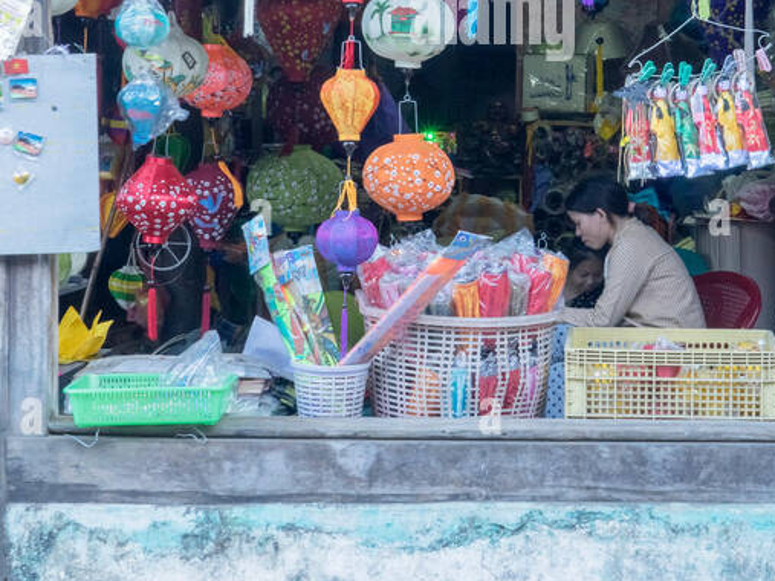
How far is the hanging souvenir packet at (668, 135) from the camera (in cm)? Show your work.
Edge pixels: (658, 82), (670, 177)
Physical span ≈ 39.7 cm
Span in the image = √((670 − 658)² + (177 − 82)²) = 96 px
Focal length ≈ 1520 px
Depth = focal length × physical span / span in the image = 1520 × 39.7 / 96 = 628.6 cm
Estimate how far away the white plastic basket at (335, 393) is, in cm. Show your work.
Edge pixels: (293, 380), (368, 380)
Physical span ≈ 28.2 cm
Span in the image = 368 − 293 = 75 px
Depth = focal length × physical span / span in the image = 1520 × 28.2 / 75 = 571.5 cm
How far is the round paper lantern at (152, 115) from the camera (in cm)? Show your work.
Edge pixels: (133, 79), (161, 134)
Physical span ≈ 25.4 cm
Span in the image = √((161 − 133)² + (134 − 79)²) = 62 px
Depth = focal length × physical span / span in the image = 1520 × 25.4 / 62 = 622.7 cm
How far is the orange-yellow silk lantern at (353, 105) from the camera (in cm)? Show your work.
Edge pixels: (350, 68), (350, 144)
Physical span ≈ 30.0 cm
Span in the image = 144 − 68 = 76 px
Depth = focal length × physical span / span in the image = 1520 × 30.0 / 76 = 600.0 cm
